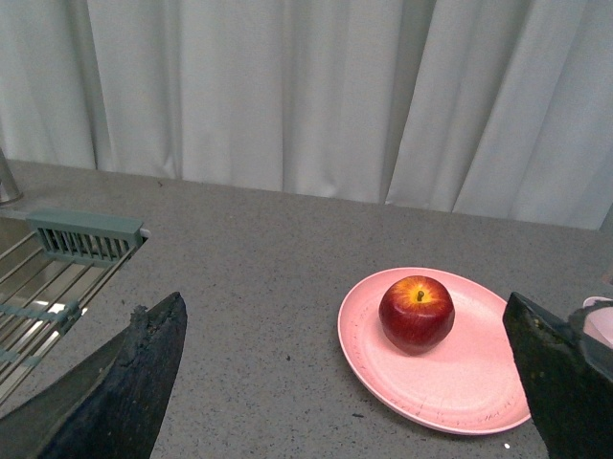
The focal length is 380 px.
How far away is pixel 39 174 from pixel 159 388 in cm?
90.0

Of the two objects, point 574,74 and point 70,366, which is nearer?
point 70,366

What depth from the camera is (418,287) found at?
41.8 cm

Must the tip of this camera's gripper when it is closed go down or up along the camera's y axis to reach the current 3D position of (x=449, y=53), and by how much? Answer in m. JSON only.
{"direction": "up", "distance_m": 0.288}

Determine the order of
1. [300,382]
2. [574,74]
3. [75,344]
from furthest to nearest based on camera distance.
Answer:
[574,74] > [75,344] > [300,382]

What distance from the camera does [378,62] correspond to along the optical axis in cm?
59.1

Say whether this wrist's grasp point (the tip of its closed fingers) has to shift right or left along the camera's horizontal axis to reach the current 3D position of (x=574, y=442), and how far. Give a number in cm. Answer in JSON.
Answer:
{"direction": "right", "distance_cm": 4.4}

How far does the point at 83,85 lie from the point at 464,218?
0.77 metres

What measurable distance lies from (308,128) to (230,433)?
509 millimetres

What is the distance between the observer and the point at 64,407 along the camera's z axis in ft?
0.20

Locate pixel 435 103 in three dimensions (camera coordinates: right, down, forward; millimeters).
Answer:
(205, -209, 603)

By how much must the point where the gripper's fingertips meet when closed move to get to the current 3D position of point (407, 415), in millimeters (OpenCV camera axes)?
(83, 147, 246)

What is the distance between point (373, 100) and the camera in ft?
2.05

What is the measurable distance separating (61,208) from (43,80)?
0.25 metres

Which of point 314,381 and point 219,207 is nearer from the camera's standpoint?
point 314,381

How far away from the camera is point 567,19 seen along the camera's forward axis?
0.52 metres

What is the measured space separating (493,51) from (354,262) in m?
0.38

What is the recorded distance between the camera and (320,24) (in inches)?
23.18

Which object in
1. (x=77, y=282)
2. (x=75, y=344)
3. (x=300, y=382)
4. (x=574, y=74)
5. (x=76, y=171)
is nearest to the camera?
(x=300, y=382)

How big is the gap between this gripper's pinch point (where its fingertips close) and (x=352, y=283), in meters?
0.44

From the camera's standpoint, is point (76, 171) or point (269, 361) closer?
point (269, 361)

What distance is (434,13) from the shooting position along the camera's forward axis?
53.6cm

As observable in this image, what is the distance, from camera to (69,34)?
0.68 metres

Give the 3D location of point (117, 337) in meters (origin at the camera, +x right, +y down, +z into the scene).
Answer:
(-0.039, 0.021, 0.079)

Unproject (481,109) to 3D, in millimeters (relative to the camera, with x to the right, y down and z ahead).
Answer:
(284, -204, 616)

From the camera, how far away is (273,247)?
60.6cm

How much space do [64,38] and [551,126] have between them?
84.7cm
